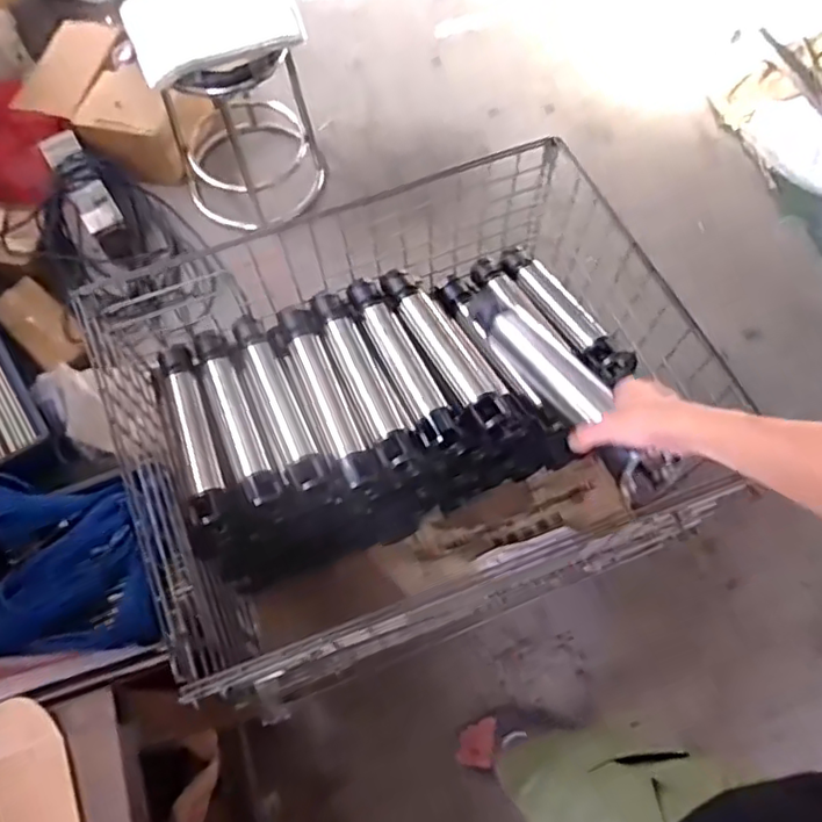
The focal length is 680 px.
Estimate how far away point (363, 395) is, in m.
1.07
